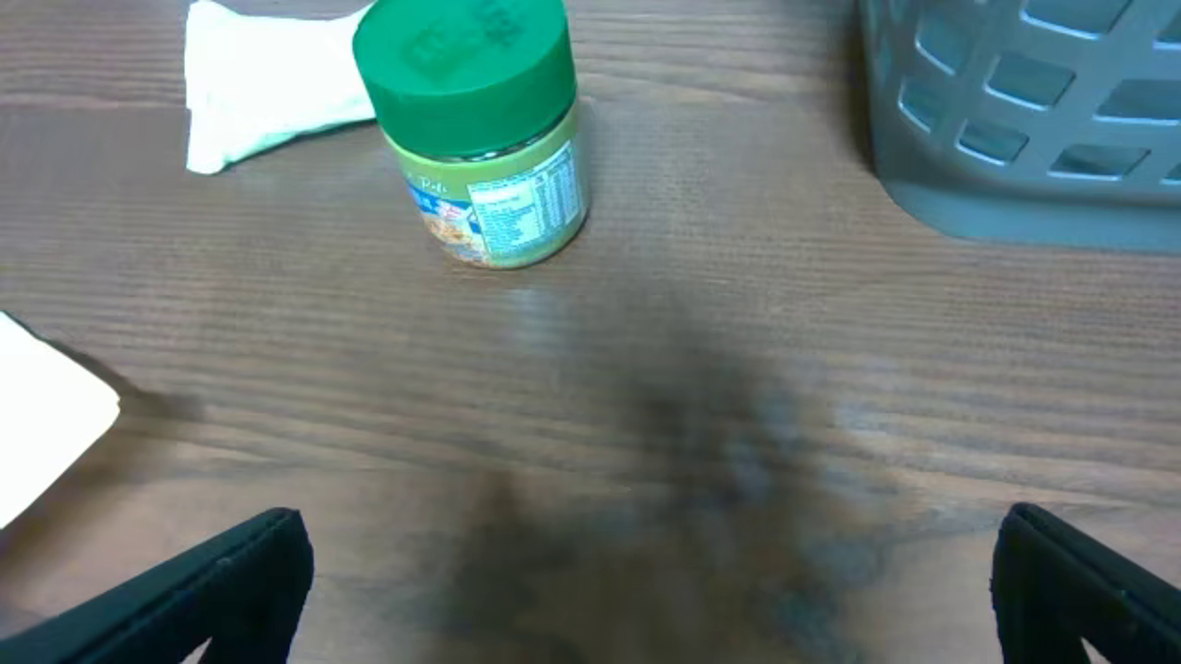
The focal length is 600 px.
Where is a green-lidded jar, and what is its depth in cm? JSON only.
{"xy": [465, 61], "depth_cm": 17.5}
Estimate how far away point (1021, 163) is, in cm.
18.2
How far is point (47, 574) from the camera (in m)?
0.186
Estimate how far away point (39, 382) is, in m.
0.216
